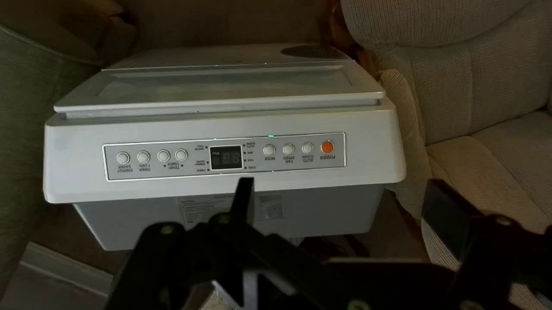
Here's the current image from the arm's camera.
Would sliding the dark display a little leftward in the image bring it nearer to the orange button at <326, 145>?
no
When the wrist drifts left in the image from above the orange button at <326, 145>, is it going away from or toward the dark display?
toward
